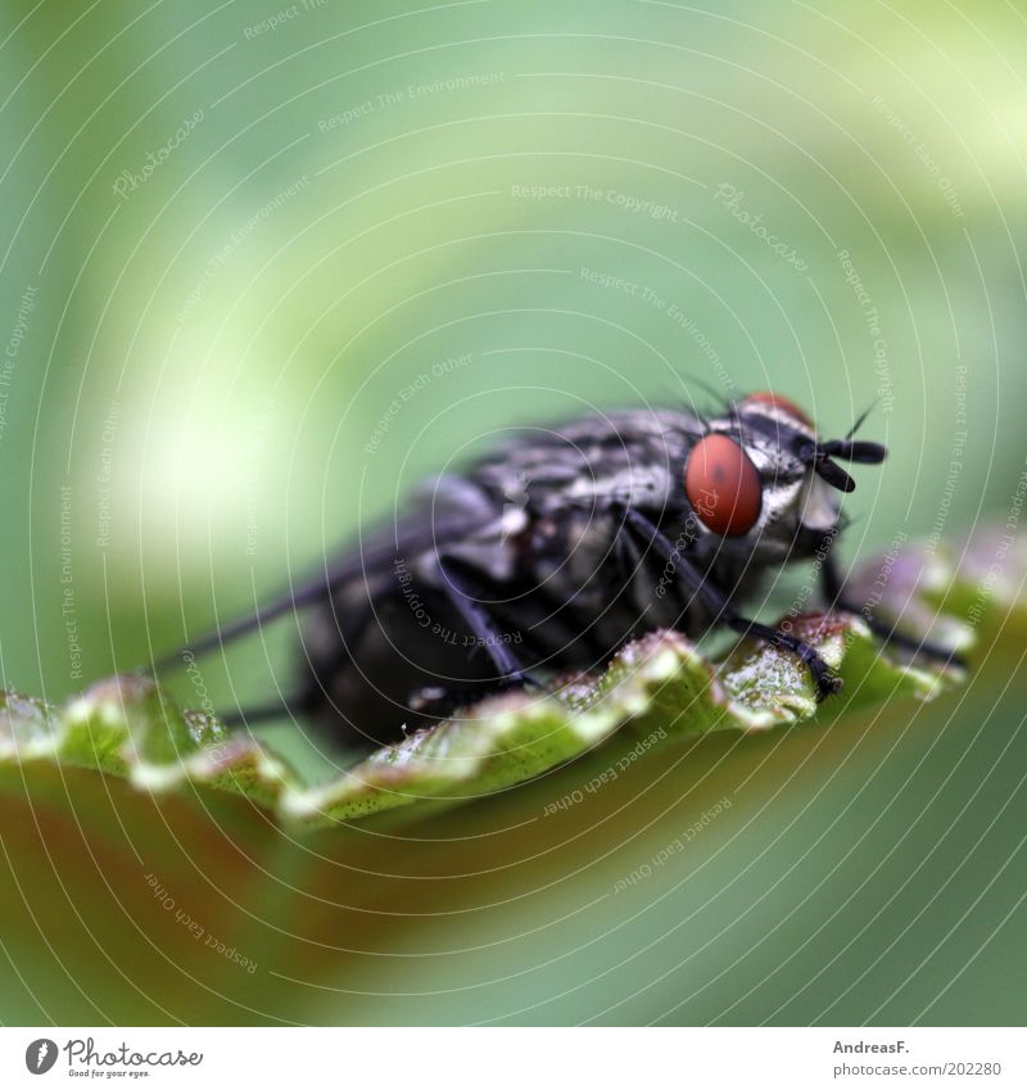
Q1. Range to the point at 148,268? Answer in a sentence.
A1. I'd estimate 2.8 cm.

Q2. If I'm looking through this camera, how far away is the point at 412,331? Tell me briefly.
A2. 2.9 cm, roughly.

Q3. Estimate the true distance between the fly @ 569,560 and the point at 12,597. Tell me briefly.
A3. About 0.8 cm, straight-line.

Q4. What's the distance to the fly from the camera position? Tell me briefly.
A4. Close to 2.5 cm.

